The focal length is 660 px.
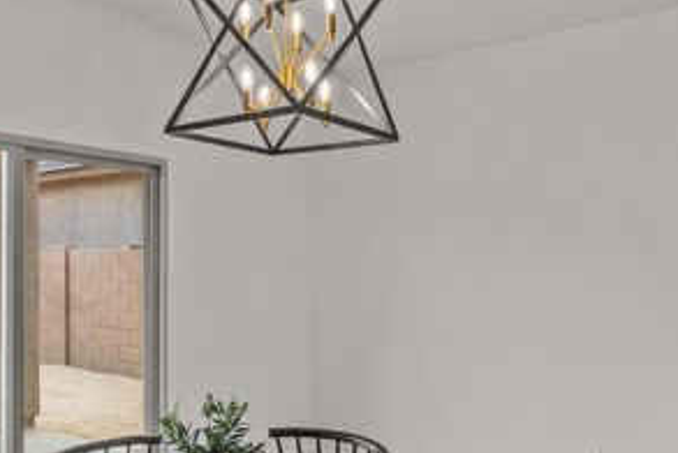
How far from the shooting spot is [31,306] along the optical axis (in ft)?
10.0

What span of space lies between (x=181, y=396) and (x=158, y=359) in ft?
0.93

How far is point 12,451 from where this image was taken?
2.90 m

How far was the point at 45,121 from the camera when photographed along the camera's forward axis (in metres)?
3.11

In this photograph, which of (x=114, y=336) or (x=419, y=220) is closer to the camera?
(x=114, y=336)

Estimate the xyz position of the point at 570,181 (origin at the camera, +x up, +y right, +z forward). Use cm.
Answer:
(24, 132, 408)

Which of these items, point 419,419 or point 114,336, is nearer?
point 114,336

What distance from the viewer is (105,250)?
3.52 metres

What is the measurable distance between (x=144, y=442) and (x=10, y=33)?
1.95 m

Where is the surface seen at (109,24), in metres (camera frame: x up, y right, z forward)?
(1.05, -1.22, 3.48)

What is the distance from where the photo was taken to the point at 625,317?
3.88 meters

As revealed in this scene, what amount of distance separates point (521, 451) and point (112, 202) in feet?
9.42

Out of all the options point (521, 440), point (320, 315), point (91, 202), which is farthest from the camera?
point (320, 315)

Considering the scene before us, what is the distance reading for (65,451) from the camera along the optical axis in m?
2.33

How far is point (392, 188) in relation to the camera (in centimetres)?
472

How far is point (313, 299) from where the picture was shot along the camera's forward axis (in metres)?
5.01

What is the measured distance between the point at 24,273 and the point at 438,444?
2.85 m

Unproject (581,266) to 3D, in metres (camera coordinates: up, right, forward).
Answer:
(-0.26, 1.38, 4.02)

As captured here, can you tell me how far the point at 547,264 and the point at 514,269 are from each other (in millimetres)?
192

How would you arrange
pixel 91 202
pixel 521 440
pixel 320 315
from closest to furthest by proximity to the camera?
pixel 91 202 → pixel 521 440 → pixel 320 315

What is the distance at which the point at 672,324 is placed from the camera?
3.75 metres

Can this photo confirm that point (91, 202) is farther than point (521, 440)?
No

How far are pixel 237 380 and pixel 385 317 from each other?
1149mm
